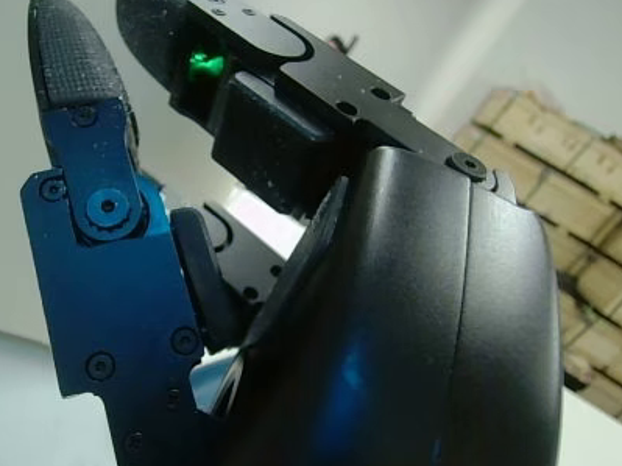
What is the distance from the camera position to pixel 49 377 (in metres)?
0.202

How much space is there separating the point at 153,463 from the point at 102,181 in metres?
0.044

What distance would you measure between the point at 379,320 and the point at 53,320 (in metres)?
0.048

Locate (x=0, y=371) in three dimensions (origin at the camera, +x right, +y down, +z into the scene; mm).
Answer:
(-139, 63, 188)

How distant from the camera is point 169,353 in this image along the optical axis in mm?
69

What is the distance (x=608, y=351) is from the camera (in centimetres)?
330.2

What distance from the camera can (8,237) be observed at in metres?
0.182

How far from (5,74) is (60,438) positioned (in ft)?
0.487

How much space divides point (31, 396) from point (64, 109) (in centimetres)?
17.2

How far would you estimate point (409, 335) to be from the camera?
58 millimetres

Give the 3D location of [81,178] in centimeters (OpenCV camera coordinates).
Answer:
(-3.6, -0.9, 7.0)

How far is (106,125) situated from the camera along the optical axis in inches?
2.86

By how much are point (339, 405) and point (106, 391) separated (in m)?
0.036

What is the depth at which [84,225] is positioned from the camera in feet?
0.224

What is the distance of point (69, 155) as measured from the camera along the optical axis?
0.070 meters

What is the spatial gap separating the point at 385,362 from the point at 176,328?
1.27 inches

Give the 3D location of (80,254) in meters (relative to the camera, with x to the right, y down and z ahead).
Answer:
(-0.036, 0.003, 0.068)

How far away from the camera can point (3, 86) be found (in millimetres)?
155
